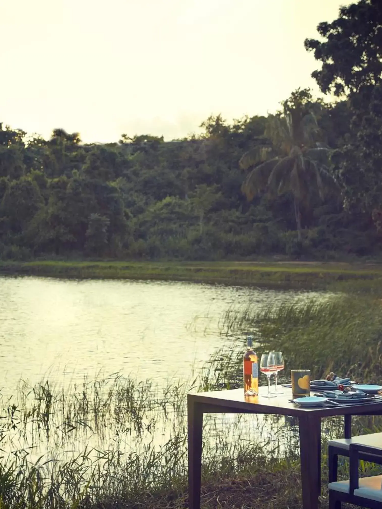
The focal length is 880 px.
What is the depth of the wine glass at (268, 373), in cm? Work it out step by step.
Edges: (264, 353), (271, 397)
Actual size ~ 22.0 cm
Size in the image = sqrt((271 - 264)**2 + (397 - 353)**2) = 45 px
Distance from the camera = focal length * actual size / size in the image = 880 * 22.0 / 45 = 430.2 cm
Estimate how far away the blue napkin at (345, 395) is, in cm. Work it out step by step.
Edges: (322, 393), (368, 397)
Actual size ~ 21.6 cm
Size in the image = sqrt((368 - 322)**2 + (397 - 393)**2) = 46 px
Distance from the camera = focal length * actual size / size in the image = 880 * 21.6 / 46 = 413.2 cm
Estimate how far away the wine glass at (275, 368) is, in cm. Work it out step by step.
Edges: (270, 351), (276, 394)
Actual size ~ 21.1 cm
Size in the image = sqrt((276 - 270)**2 + (394 - 351)**2) = 43 px
Distance from the camera = focal length * actual size / size in the image = 880 * 21.1 / 43 = 431.8 cm
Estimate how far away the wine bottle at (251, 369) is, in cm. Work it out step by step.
Edges: (250, 335), (250, 396)
Actual size ~ 29.5 cm
Size in the image = 396 - 335 = 61 px
Distance from the camera = focal length * actual size / size in the image = 880 * 29.5 / 61 = 425.6 cm
